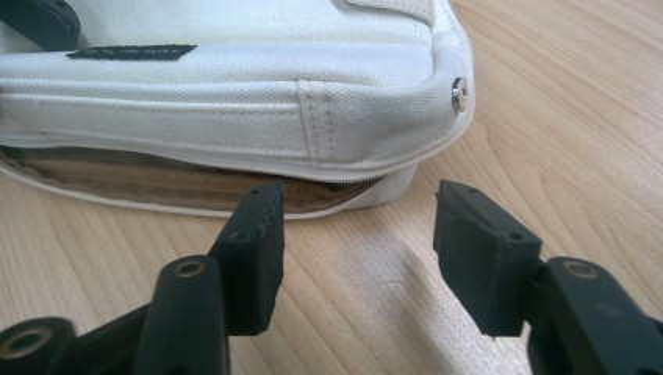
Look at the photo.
The spot at x=432, y=119 is how far from the camera?
Answer: 4.2in
From the camera's point of view, which is nearer: the spot at x=579, y=82 or the spot at x=426, y=17?
Answer: the spot at x=426, y=17
Compute the norm of the vector from the spot at x=426, y=17 to the spot at x=432, y=119.
Answer: 1.7in
